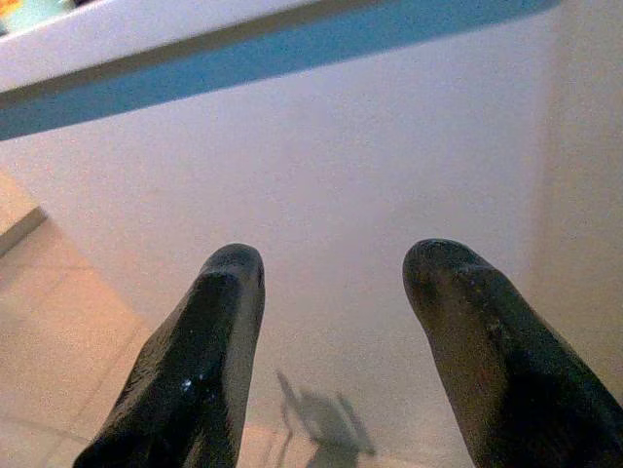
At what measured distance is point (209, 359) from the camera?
62mm

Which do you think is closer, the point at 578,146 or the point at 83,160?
the point at 578,146

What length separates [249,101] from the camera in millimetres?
290

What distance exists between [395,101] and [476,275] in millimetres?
199

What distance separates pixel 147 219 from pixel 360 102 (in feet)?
0.970

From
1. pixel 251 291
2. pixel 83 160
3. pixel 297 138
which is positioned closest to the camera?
pixel 251 291

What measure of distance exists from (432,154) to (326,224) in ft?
0.386

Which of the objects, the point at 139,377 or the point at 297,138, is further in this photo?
the point at 297,138

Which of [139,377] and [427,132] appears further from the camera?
[427,132]

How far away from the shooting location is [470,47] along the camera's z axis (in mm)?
218

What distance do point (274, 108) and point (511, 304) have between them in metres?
0.248

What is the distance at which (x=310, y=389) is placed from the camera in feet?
2.127

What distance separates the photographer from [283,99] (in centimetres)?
28.0

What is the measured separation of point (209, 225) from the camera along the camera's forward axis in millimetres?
413

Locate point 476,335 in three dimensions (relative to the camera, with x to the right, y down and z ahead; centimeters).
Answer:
(3.0, 1.9, 7.0)

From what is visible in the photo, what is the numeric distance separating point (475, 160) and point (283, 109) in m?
0.139

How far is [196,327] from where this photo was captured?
0.067 m

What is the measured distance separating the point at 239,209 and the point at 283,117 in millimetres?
119

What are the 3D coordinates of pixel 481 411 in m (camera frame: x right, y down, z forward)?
(0.031, 0.033, 0.070)

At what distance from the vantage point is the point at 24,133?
1.360 feet

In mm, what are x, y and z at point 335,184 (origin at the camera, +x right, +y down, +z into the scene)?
(20, -37, 317)

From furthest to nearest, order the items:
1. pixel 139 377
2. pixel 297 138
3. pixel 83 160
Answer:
pixel 83 160, pixel 297 138, pixel 139 377

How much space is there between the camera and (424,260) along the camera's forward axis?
0.311 ft
